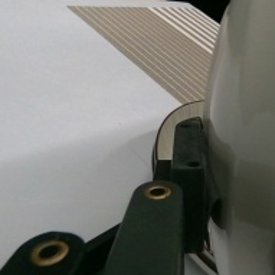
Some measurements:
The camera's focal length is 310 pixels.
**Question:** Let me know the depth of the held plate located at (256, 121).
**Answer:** roughly 0.064 metres

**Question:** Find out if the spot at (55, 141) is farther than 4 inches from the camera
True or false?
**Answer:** true

